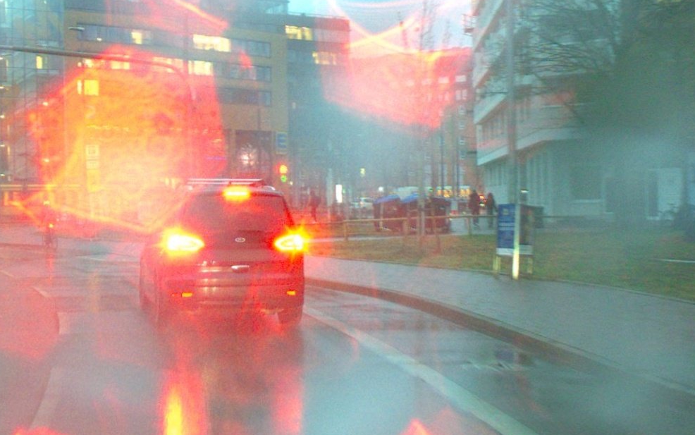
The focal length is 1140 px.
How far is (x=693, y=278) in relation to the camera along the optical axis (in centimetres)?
1855

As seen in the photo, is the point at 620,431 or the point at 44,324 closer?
the point at 620,431

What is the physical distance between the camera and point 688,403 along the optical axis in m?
9.34

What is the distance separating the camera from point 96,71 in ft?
153

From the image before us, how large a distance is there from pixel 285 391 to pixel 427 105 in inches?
633

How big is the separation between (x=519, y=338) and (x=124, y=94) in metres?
35.9

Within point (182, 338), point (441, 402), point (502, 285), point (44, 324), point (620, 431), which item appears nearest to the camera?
point (620, 431)

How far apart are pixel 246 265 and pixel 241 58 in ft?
7.56

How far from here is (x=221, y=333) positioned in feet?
43.4

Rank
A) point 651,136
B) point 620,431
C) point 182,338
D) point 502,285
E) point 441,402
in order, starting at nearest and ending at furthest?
point 620,431 → point 441,402 → point 182,338 → point 502,285 → point 651,136

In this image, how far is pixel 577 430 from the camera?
817 centimetres

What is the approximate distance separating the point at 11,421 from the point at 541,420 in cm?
387

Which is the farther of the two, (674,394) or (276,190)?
(276,190)

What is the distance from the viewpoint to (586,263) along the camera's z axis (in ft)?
76.3

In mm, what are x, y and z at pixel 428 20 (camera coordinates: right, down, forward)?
(2002, -4614, 28070)

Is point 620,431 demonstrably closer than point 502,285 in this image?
Yes

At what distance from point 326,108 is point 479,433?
6.17 metres

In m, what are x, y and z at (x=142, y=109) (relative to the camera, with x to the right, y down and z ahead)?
(-8.52, -4.26, 46.99)

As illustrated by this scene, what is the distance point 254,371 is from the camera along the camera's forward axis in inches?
520

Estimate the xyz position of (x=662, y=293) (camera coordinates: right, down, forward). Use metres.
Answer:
(4.46, 1.02, 16.24)

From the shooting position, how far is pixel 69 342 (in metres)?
46.5

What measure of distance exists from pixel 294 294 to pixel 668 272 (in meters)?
9.05

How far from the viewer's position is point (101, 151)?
4677 centimetres
